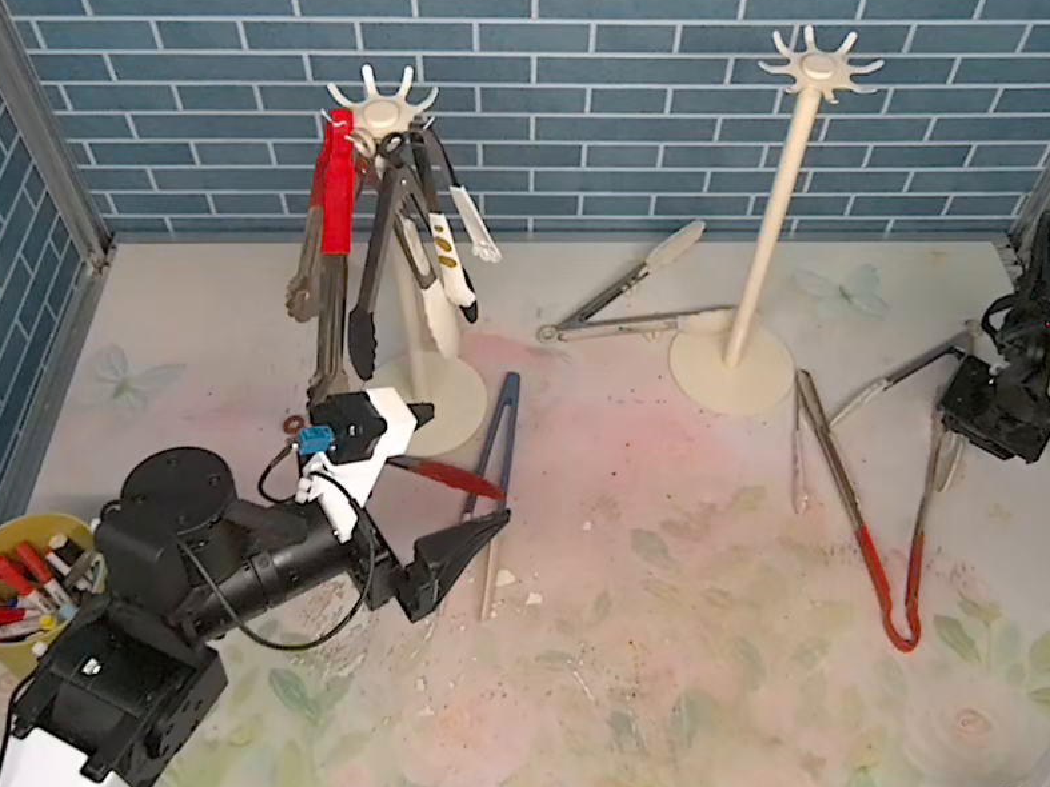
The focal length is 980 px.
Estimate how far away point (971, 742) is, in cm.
85.4
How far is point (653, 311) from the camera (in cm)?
115.6
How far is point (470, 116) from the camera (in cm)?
113.0
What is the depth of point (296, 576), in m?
0.579
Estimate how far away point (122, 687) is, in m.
0.510
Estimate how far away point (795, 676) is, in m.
0.887
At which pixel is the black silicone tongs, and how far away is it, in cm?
(408, 167), 75.9 cm
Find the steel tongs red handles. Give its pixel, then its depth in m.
(817, 410), 1.057 m
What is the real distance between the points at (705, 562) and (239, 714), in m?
0.452
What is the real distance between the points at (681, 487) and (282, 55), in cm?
63.0
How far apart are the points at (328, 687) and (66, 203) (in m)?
0.689
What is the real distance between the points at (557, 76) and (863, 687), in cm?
68.9
